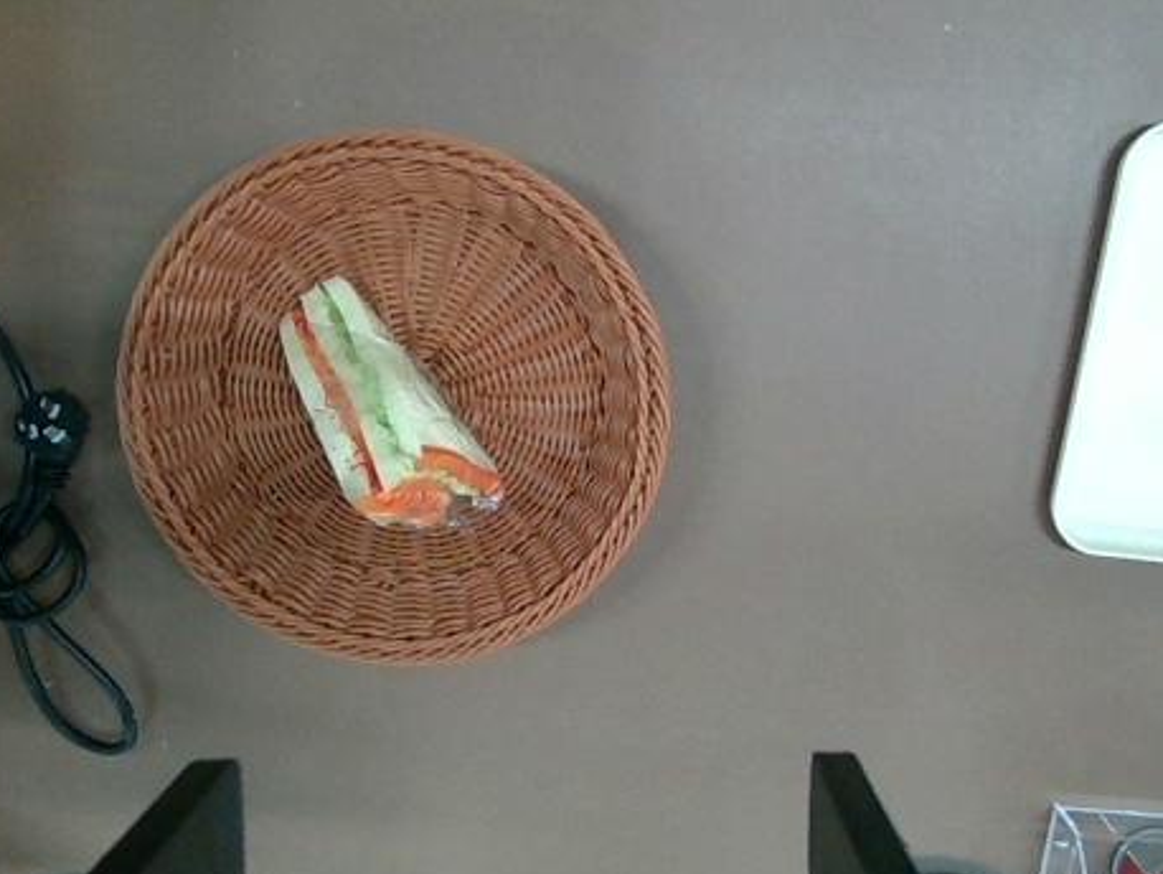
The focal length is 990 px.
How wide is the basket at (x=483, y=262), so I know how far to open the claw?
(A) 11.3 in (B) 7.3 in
A
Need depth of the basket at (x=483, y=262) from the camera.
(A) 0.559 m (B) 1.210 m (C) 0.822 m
A
